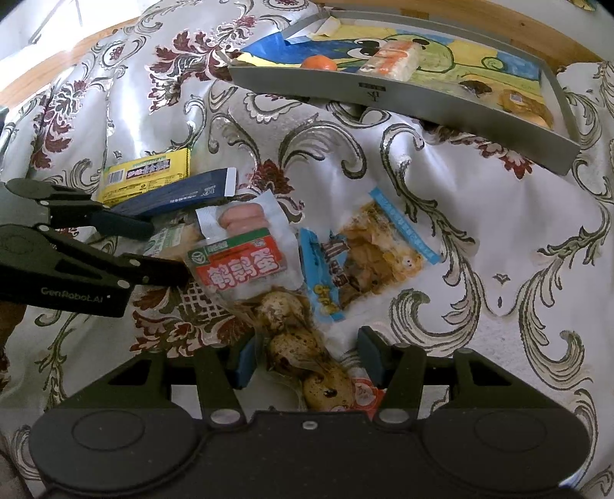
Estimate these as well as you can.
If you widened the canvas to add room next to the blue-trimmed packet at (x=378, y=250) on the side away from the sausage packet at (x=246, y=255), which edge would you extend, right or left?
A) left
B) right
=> B
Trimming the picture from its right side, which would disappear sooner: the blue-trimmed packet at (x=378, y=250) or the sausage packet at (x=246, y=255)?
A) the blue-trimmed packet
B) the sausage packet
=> A
